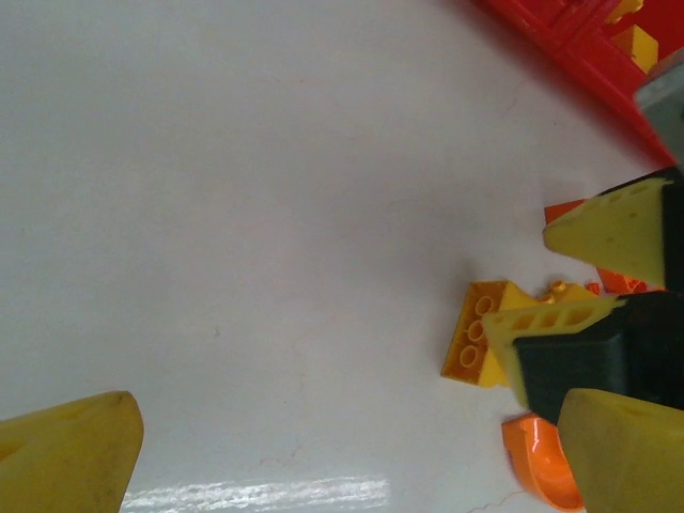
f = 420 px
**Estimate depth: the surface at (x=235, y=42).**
21.5 centimetres

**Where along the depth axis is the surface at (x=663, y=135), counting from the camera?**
13.1 centimetres

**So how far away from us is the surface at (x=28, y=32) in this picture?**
17.6 centimetres

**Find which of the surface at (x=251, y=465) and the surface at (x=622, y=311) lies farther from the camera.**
The surface at (x=251, y=465)

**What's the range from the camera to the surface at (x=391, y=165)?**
25.2 centimetres

